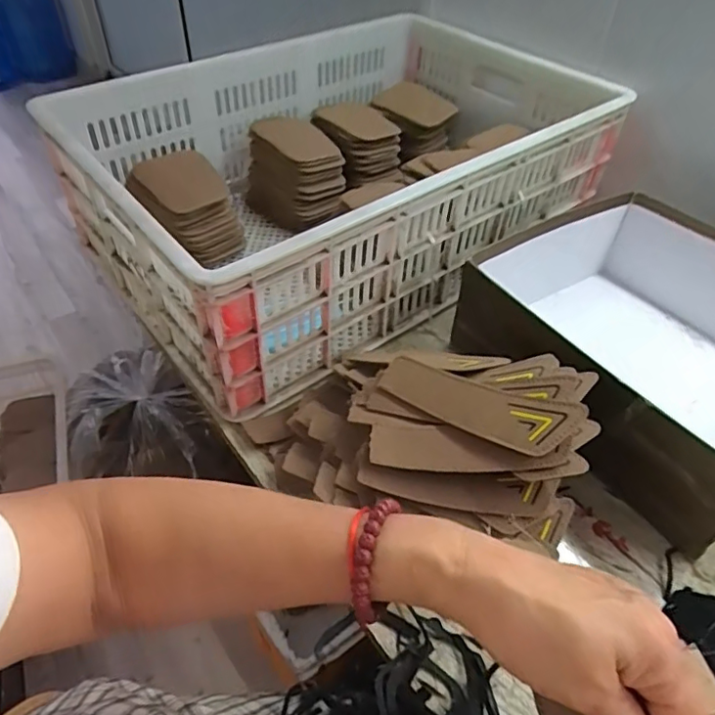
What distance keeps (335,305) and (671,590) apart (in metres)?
0.379

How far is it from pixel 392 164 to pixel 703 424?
0.548 metres

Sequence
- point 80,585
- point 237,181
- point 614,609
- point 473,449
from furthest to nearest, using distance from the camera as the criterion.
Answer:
point 237,181, point 473,449, point 80,585, point 614,609

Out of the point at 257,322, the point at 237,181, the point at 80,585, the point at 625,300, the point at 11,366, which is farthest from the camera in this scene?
the point at 11,366

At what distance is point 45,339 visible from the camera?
1.510 meters

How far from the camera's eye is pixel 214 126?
832 millimetres

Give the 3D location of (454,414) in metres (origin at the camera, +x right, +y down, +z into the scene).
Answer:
(0.073, 0.043, 0.431)

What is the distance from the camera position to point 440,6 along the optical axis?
0.938 m

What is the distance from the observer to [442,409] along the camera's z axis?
1.428ft

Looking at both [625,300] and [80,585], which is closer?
[80,585]

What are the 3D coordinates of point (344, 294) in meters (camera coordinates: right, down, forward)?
(-0.013, -0.062, 0.562)

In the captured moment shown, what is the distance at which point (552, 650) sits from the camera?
0.225 meters

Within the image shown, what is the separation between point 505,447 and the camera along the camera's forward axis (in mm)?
409

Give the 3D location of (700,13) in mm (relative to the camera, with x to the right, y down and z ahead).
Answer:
(392, -394, 671)

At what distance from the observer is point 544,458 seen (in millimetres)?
403

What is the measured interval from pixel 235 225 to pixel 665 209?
1.692ft

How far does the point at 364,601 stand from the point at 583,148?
0.654 m

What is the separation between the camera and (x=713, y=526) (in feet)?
1.463

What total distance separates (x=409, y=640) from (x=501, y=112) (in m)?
0.738

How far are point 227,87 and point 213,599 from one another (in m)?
0.732

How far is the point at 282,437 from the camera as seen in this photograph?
54.8cm

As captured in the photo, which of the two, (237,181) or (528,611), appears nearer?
(528,611)

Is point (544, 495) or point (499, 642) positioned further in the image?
point (544, 495)
